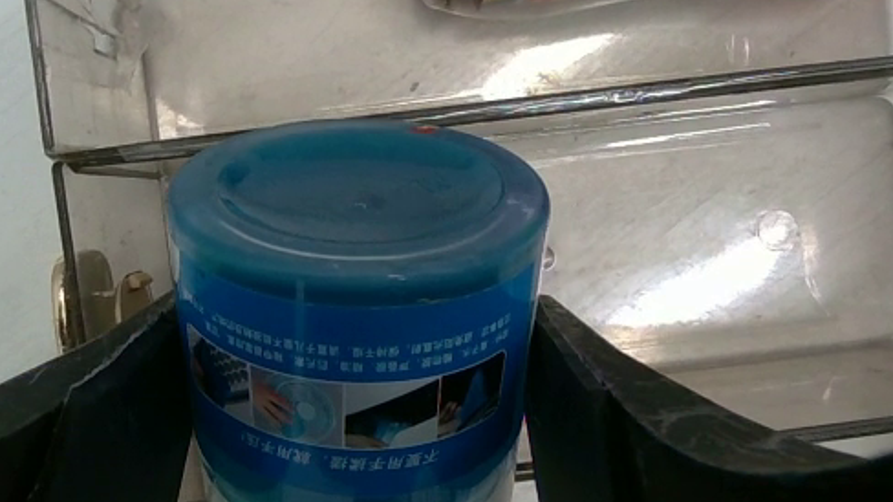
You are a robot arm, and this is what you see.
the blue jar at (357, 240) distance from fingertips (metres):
0.052
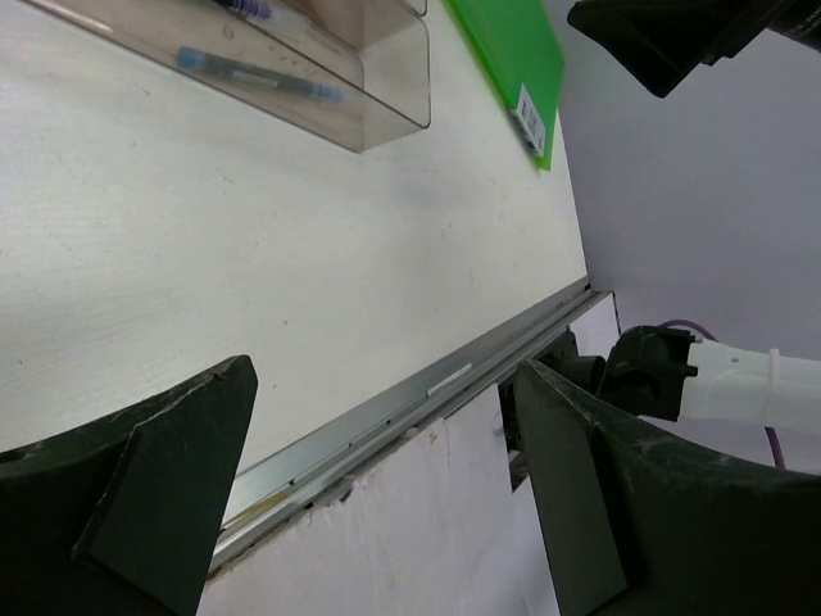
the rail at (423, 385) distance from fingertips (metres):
0.259
